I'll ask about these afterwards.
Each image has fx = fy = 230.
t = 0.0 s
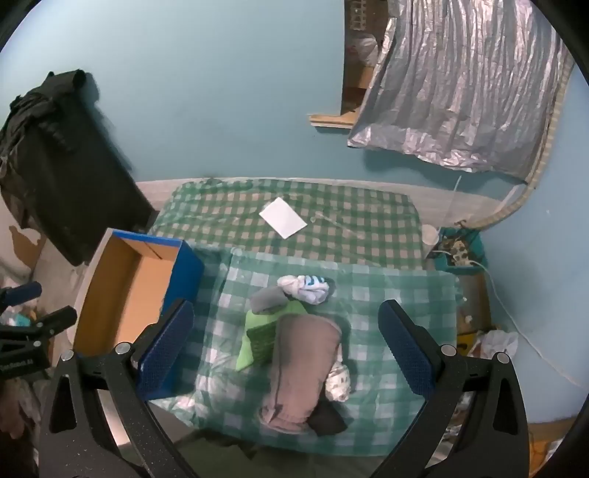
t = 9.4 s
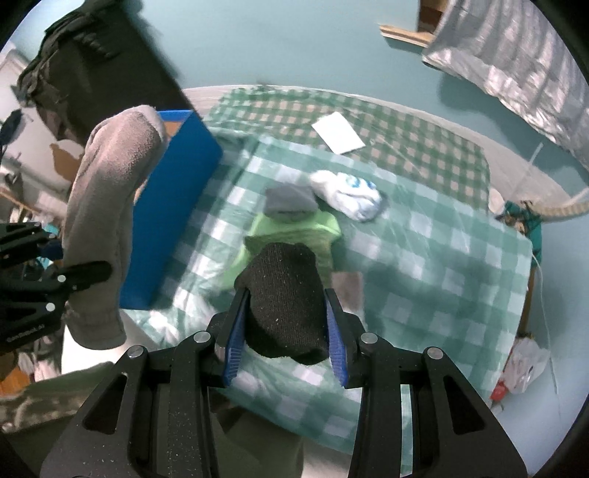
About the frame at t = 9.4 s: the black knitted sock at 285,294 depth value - 96 millimeters.
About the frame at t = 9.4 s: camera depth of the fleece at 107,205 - 114 millimeters.
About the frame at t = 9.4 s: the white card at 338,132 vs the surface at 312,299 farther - The white card at 338,132.
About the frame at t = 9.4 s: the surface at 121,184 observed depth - 116 millimeters.
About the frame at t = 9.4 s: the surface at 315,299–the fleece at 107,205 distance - 141 millimeters.
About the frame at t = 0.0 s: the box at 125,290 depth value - 460 millimeters.
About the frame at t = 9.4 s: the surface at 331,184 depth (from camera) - 275 millimeters.
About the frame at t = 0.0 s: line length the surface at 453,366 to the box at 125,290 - 623 millimeters.
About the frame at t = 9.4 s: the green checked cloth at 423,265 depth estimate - 258 millimeters.
